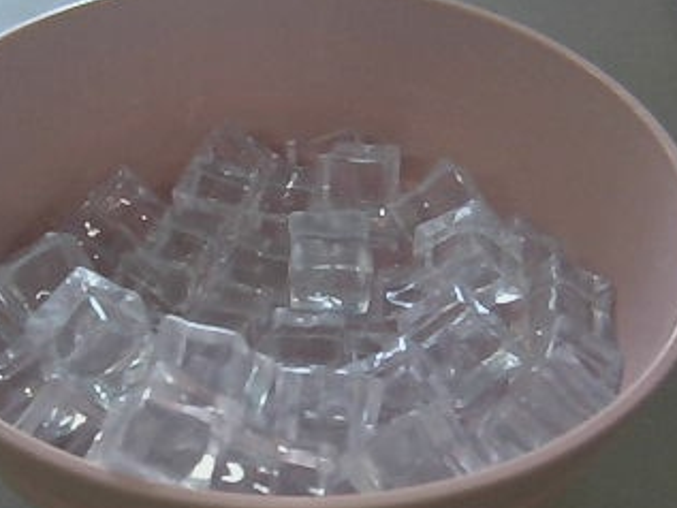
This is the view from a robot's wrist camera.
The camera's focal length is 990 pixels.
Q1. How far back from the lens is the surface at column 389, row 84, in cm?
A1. 32.3 cm or so.

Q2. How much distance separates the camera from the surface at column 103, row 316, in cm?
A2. The surface at column 103, row 316 sits about 24.6 cm away.

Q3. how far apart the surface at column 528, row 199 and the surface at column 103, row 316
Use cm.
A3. Around 13.5 cm, point to point.

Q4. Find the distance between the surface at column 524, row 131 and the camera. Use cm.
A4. The camera is 30.6 cm from the surface at column 524, row 131.

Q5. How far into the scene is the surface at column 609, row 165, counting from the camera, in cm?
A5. Maybe 28.2 cm.

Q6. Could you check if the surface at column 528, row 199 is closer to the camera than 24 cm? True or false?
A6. False

